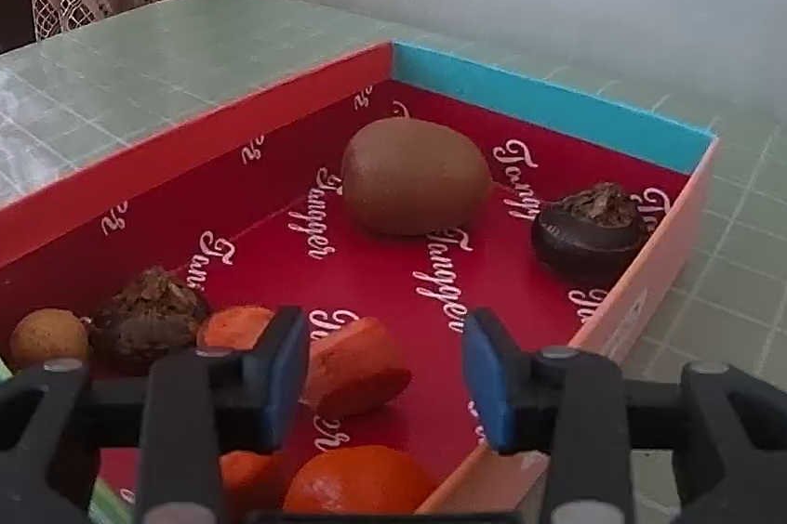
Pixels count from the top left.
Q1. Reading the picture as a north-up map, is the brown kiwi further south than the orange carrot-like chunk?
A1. no

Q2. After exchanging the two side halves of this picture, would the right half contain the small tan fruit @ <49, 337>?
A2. yes

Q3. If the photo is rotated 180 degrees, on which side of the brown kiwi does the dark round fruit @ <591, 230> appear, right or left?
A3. left

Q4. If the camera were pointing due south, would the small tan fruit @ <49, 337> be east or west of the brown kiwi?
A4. east

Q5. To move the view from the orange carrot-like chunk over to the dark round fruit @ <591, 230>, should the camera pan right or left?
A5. right

